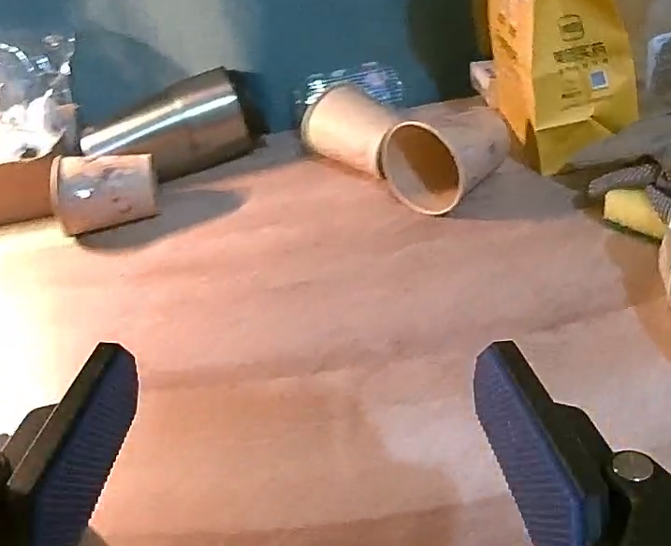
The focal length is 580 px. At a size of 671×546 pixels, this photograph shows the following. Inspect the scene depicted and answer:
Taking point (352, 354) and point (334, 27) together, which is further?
point (334, 27)

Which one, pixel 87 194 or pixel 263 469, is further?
pixel 87 194

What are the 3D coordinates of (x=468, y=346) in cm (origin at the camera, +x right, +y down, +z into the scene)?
(7.5, 4.2, 31.8)

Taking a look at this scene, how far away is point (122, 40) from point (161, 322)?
358mm

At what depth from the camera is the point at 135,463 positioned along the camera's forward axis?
282mm

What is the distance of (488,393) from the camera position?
0.115m

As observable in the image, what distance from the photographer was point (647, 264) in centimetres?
33.6

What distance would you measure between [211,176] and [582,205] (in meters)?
0.335

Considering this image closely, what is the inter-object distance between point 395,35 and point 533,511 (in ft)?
1.827

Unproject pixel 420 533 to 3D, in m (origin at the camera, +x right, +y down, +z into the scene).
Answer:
(0.038, 0.115, 0.233)

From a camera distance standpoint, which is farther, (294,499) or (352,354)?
(352,354)

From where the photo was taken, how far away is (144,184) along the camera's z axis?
1.518 feet

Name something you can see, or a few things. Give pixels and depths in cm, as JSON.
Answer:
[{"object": "steel tumbler", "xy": [179, 126], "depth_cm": 50.8}, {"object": "yellow paper bag", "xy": [553, 51], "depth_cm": 39.0}]

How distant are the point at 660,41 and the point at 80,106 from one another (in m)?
0.586

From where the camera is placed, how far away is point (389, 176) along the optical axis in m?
0.445

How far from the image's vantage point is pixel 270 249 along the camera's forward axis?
0.427 meters

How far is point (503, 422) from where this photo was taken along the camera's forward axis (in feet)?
0.350

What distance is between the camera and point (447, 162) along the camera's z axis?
1.434 feet
